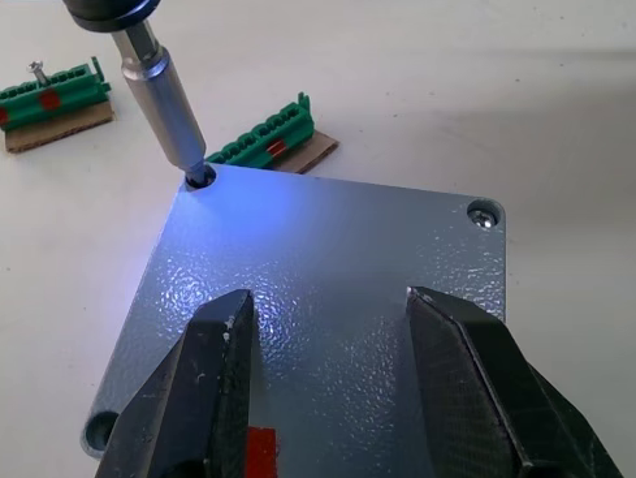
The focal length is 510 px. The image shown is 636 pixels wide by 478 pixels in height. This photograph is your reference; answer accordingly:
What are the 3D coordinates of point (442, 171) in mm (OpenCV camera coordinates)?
(44, -24, 187)

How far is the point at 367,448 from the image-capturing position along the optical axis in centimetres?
8.9

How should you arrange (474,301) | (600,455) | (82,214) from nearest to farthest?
(600,455), (474,301), (82,214)

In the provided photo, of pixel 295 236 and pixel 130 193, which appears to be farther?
pixel 130 193

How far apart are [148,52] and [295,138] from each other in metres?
0.094

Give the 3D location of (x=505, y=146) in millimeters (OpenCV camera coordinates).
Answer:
(68, -34, 193)

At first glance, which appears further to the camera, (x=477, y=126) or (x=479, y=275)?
(x=477, y=126)

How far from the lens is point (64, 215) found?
0.577 ft

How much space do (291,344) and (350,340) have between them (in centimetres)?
1.2

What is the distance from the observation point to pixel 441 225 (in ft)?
0.385

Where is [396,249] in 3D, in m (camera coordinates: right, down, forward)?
(0.017, 0.002, 0.114)

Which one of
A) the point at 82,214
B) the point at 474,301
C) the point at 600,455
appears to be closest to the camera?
the point at 600,455

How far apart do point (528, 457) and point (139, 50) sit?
0.087m

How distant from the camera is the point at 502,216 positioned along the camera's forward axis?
0.118 meters

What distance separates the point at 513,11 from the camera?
0.234 m

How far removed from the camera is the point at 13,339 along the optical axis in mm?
148

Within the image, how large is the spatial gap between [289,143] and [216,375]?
12.7 cm

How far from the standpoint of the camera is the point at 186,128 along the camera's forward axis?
4.36 inches

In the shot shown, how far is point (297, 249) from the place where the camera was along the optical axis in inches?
4.51

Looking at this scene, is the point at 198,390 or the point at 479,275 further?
the point at 479,275

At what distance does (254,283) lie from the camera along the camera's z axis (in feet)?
0.361

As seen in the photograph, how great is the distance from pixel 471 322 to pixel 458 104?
0.145 m

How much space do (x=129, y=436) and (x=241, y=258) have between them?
5.7cm
